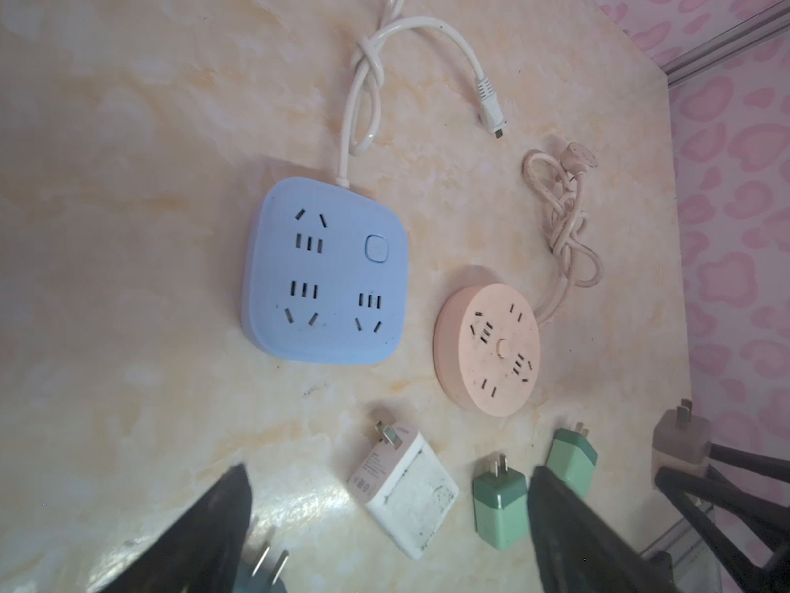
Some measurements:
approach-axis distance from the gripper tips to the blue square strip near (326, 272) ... 113 mm
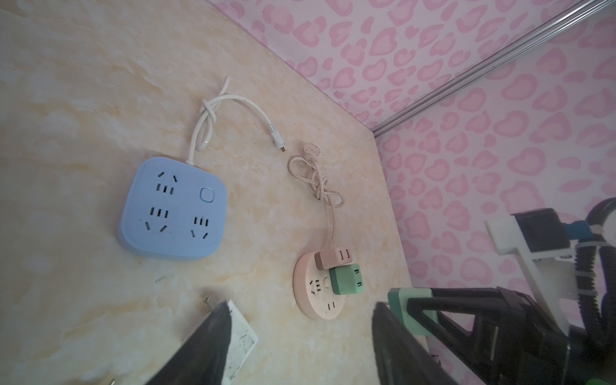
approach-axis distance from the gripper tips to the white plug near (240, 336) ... 79 mm
